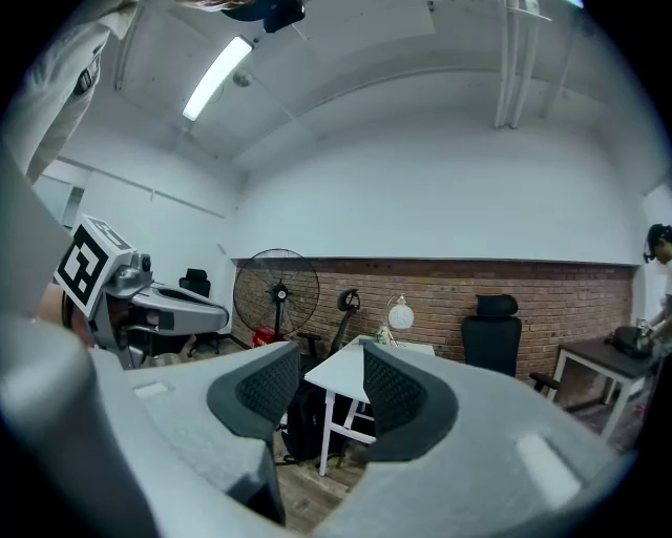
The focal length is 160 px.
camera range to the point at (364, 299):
1.42 m
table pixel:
(342, 368)
